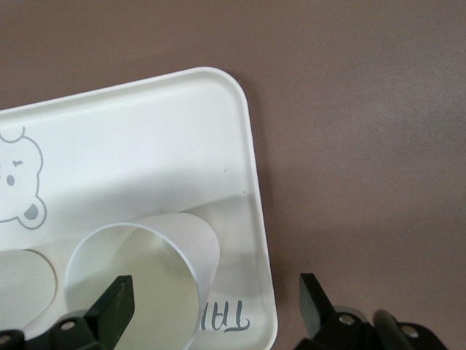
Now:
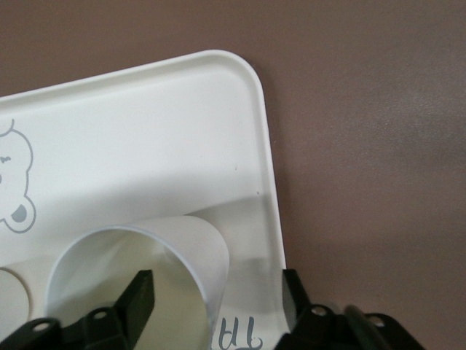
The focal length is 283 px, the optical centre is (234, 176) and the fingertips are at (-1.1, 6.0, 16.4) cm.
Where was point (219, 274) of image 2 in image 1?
[211, 265]
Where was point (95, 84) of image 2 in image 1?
[97, 97]
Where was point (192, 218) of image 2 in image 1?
[187, 215]
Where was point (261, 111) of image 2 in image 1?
[246, 121]
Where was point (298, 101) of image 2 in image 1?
[279, 112]
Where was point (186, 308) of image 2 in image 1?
[182, 295]
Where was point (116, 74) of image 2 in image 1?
[116, 88]
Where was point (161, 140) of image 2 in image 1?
[158, 146]
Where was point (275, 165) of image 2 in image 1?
[259, 168]
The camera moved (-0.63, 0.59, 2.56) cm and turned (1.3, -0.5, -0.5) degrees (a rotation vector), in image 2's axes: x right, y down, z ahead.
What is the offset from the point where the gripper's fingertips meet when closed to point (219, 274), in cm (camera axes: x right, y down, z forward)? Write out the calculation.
In image 1: (211, 265)
Lens distortion: small
Corrected for the turn = (211, 265) rotated by (-1.3, 0.5, 0.5) degrees = (213, 272)
Shift in x = 213 - 219 = -6 px, too small to triangulate
Depth ≈ 14.8 cm
Right of the camera = (x - centre x) * depth / focal length = (219 - 234) * 14.8 / 283 = -0.8 cm
Down from the camera = (y - centre y) * depth / focal length = (274 - 176) * 14.8 / 283 = 5.1 cm
From the fingertips = (right, down, depth) - fingertips = (-0.8, 5.1, 14.8) - (-1.1, 6.0, 16.4) = (0.3, -0.9, -1.6) cm
Between the fingers? yes
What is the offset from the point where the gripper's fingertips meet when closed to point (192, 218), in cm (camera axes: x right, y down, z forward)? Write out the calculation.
In image 1: (187, 215)
Lens distortion: small
Corrected for the turn = (187, 215) rotated by (-1.3, 0.5, 0.5) degrees = (189, 221)
Shift in x = 189 - 192 = -3 px, too small to triangulate
Depth ≈ 19.0 cm
Right of the camera = (x - centre x) * depth / focal length = (192 - 234) * 19.0 / 283 = -2.8 cm
Down from the camera = (y - centre y) * depth / focal length = (218 - 176) * 19.0 / 283 = 2.8 cm
From the fingertips = (right, down, depth) - fingertips = (-2.8, 2.8, 19.0) - (-1.1, 6.0, 16.4) = (-1.7, -3.2, 2.6) cm
Between the fingers? no
